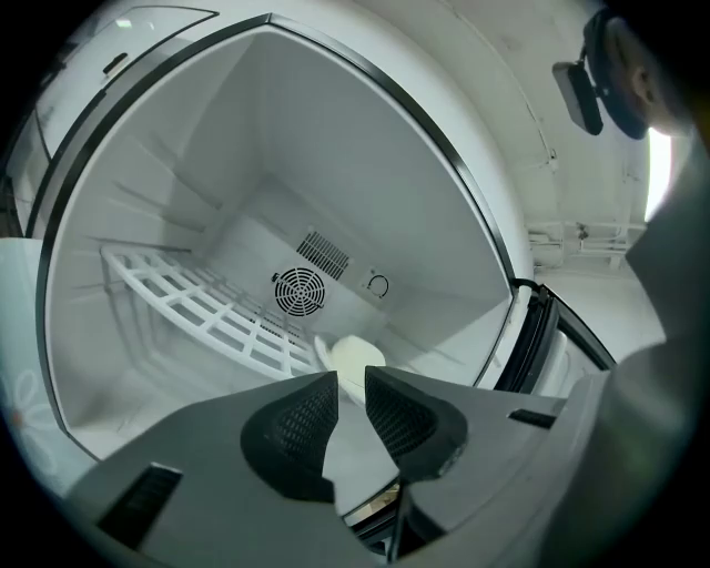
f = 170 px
Operator: How far back from the lens is the white rack? Write numbers in words. Not visible? Then just say missing.
Robot: eleven centimetres
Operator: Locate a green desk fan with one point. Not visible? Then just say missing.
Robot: missing
Operator: To grasp the round fan, what opening width is needed? Write numbers in words. Not visible? Then just say missing.
Robot: eight centimetres
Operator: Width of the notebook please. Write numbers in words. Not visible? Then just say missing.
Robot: missing
